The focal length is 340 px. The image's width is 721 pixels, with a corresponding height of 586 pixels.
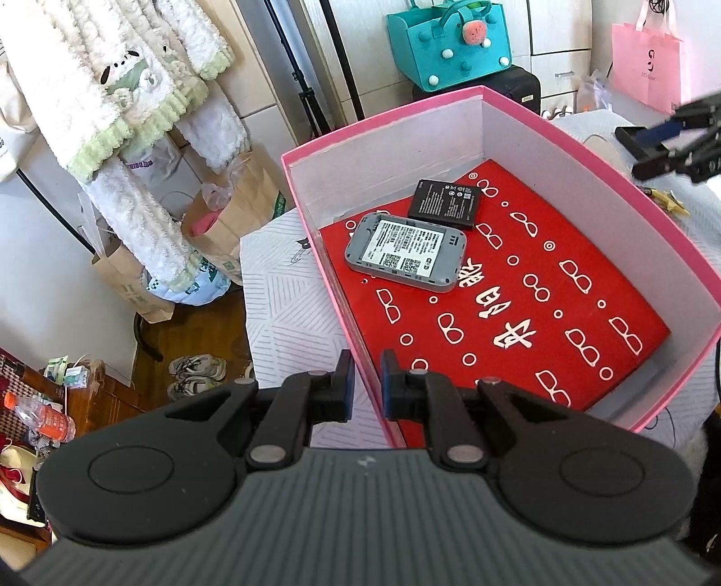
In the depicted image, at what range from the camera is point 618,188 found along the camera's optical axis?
0.176 meters

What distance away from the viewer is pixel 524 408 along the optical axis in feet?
0.247

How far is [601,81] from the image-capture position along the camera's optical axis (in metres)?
0.902

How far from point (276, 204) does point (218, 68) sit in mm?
454

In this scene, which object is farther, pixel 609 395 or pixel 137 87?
pixel 137 87

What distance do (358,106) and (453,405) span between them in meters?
0.769

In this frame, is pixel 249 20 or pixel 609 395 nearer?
pixel 609 395

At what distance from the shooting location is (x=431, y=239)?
282 mm

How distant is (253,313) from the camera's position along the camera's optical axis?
0.307 m

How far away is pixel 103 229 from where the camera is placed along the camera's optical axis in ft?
2.797

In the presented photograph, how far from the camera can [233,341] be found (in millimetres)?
1090

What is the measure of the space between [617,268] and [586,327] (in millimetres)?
58

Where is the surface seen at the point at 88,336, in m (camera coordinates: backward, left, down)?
(-0.845, 0.944, 0.194)

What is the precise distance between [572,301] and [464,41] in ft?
2.497

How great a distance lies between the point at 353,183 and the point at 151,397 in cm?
118.9

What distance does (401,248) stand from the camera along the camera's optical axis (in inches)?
11.24

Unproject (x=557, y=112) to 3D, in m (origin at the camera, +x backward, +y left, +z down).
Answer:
(-1.096, -0.791, -0.690)

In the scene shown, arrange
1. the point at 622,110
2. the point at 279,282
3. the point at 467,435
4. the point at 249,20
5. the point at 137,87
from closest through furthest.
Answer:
the point at 467,435, the point at 279,282, the point at 137,87, the point at 249,20, the point at 622,110

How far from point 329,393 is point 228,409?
3.4 centimetres

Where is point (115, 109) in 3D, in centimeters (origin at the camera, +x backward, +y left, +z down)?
(-37.7, 40.3, -27.6)

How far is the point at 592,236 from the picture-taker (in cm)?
22.6

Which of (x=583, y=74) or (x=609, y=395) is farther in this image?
(x=583, y=74)

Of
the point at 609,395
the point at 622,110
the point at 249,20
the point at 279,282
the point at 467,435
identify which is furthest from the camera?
the point at 622,110
